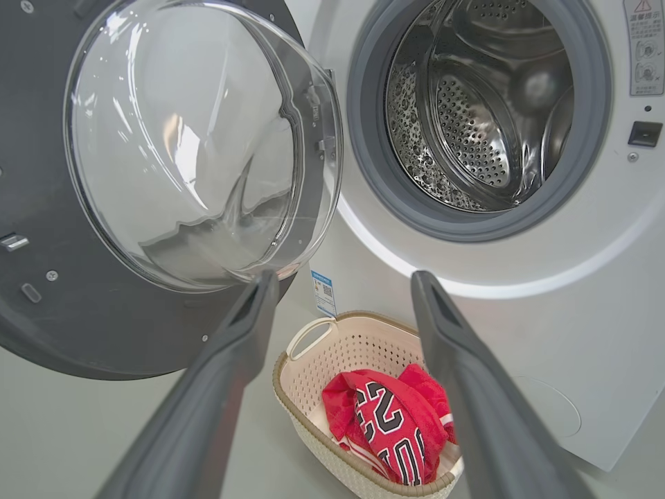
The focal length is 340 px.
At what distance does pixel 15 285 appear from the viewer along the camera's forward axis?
0.20 m

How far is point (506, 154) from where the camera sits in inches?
27.20

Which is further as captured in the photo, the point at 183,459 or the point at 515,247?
the point at 515,247

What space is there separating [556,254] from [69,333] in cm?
45.5

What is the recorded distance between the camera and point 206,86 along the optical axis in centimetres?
24.4

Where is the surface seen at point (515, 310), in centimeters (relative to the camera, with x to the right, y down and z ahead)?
(22.5, 7.5, 42.1)

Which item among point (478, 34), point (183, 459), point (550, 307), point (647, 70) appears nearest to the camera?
point (183, 459)

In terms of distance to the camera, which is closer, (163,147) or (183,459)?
(183,459)

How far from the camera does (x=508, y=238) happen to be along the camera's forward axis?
0.41 m

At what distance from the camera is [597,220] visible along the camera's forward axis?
13.10 inches

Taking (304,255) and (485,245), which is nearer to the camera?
(304,255)

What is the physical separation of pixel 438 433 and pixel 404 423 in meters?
0.04

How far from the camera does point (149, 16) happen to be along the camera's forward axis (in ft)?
0.72

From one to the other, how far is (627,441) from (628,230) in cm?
26.5

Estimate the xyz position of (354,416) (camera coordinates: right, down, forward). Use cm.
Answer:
(3.2, 25.3, 51.9)

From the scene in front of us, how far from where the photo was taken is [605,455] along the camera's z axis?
41.8 cm

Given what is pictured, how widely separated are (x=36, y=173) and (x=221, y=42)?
0.15 meters

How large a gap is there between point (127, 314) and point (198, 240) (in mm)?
80

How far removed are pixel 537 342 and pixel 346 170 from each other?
355 mm

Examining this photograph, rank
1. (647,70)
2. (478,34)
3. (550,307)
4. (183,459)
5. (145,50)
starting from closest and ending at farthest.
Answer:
(183,459), (145,50), (647,70), (550,307), (478,34)

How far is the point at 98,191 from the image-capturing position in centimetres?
22.6

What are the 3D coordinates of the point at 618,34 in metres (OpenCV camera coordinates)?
(0.229, -0.171, 0.261)

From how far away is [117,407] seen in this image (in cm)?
62.7
